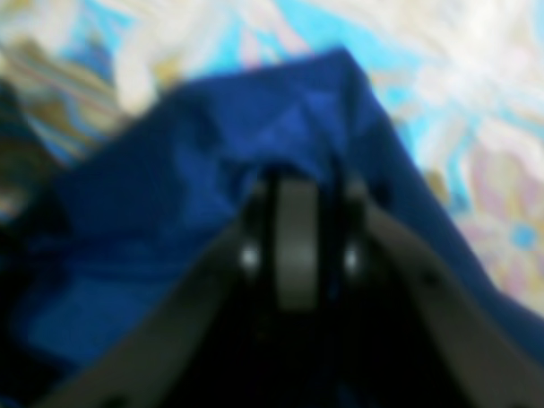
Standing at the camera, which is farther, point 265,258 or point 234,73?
point 234,73

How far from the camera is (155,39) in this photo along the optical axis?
0.635 feet

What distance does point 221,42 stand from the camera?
7.35 inches

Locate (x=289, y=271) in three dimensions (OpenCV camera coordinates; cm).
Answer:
(0.3, 1.3, 9.3)

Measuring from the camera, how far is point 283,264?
0.094m

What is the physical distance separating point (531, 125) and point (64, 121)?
0.576ft

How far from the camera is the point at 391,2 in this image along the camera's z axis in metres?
0.170

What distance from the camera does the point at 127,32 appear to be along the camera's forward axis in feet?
0.644

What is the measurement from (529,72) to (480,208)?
0.048 m

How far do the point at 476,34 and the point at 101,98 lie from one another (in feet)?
0.462

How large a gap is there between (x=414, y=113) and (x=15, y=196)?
16.4 cm

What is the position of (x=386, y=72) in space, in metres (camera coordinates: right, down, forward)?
(0.040, -0.046, 0.171)

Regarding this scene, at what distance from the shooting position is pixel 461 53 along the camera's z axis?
0.164 m

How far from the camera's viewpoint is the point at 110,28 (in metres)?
0.198

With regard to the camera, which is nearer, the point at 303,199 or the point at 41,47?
the point at 303,199

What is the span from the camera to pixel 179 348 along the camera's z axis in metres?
0.069

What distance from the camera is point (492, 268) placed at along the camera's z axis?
6.54 inches

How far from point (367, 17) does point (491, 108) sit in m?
0.053

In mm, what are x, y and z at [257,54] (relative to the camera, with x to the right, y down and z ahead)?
(-5, -54, 182)

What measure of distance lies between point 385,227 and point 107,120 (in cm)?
14.1

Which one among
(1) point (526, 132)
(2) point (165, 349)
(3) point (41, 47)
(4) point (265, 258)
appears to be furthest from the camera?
(3) point (41, 47)

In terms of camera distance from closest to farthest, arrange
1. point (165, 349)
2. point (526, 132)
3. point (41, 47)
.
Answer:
point (165, 349) < point (526, 132) < point (41, 47)
